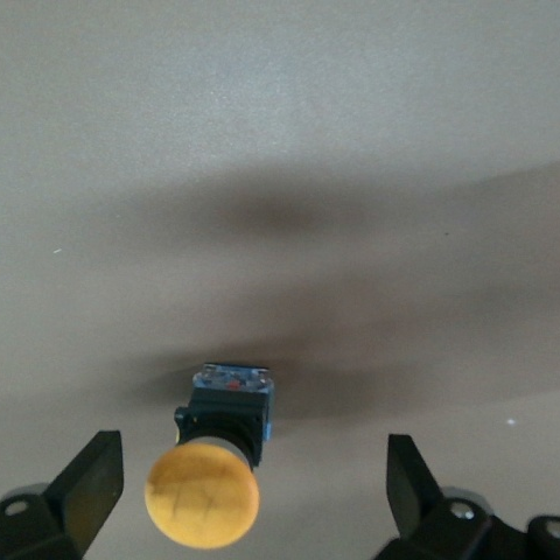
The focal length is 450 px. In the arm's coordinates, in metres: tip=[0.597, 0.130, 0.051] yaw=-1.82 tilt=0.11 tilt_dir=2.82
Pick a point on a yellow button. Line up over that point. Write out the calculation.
Yellow button: pixel (201, 489)
Spot straight below the gripper: (262, 414)
Error right in the image: about -0.017 m
Error up in the image: about -0.004 m
Image right, in the arm's axes = (cos(yaw), sin(yaw)) = (cos(-1.82), sin(-1.82)) = (-0.247, -0.969)
Image up, in the arm's axes = (-sin(yaw), cos(yaw)) = (0.969, -0.247)
Move = error right * image right + error up * image up = -0.017 * (-0.247, -0.969) + (-0.004) * (0.969, -0.247) = (0.000, 0.017) m
Target = tip + move = (0.597, 0.130) + (0.000, 0.017) = (0.597, 0.147) m
Length of the move = sqrt(0.000^2 + 0.017^2) = 0.017 m
Already lined up (within 0.02 m)? 0.017 < 0.02, so yes
